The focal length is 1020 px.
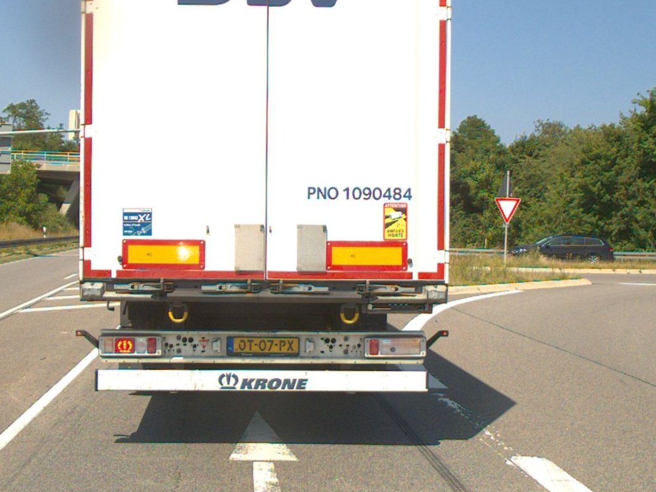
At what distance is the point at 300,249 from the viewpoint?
7.35 metres

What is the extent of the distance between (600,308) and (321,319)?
13585mm

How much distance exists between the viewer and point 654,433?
808 centimetres

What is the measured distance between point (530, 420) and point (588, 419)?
0.48 meters

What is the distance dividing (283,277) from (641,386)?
16.8 ft

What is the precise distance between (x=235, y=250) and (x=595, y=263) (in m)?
33.8

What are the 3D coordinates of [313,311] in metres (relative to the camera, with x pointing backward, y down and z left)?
(-8.95, 0.55, 0.13)

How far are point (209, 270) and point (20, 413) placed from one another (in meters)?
2.49

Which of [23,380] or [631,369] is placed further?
[631,369]

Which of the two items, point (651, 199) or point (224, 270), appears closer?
point (224, 270)

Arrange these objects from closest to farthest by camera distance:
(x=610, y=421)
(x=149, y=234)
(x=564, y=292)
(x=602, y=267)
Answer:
1. (x=149, y=234)
2. (x=610, y=421)
3. (x=564, y=292)
4. (x=602, y=267)

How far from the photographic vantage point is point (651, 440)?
7.82 metres

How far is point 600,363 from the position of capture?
1214cm

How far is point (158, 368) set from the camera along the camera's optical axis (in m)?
8.85

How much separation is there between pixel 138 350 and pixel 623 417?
4.19 m

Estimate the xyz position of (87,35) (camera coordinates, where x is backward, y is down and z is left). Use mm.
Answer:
(-6583, -1322, 1581)

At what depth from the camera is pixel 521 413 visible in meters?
8.76

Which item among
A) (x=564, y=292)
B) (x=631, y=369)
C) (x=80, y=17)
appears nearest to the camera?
(x=80, y=17)

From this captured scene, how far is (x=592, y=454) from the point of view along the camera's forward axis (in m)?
7.18

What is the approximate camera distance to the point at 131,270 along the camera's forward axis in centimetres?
687

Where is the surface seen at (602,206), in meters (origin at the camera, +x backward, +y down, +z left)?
(-56.59, -2.07, -14.95)

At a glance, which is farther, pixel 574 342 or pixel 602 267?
pixel 602 267

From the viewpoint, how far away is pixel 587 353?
13181 millimetres
